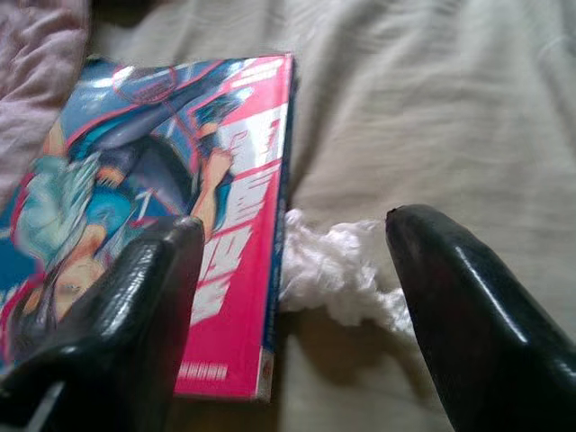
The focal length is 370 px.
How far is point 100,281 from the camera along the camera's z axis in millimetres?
63

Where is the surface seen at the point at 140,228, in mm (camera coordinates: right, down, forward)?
(-75, 7, 184)

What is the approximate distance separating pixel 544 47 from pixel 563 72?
1.02 inches

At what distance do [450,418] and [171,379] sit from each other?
0.058m

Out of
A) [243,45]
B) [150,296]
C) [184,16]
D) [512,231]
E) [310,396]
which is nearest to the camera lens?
[150,296]

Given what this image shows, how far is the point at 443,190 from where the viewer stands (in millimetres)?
183

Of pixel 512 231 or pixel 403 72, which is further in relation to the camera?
pixel 403 72

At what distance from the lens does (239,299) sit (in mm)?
154

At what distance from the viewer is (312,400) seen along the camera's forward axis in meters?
0.141

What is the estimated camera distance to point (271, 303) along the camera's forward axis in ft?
0.501

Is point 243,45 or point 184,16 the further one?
point 184,16

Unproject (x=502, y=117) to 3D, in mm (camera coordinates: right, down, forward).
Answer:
(125, -56, 206)

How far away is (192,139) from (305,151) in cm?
6.9

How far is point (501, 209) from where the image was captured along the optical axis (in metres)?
0.174

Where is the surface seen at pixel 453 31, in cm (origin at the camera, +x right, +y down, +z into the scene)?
(11.8, -13.1, 25.4)

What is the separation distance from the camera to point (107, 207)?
0.195m

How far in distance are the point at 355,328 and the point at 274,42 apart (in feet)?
0.732

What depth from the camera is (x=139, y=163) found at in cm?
21.0

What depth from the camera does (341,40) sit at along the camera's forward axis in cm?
25.9

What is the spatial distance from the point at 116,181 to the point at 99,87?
9.2cm

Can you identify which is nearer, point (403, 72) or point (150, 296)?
point (150, 296)

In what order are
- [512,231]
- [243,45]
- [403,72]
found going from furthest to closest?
[243,45] > [403,72] > [512,231]

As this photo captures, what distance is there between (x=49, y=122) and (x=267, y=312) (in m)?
0.210
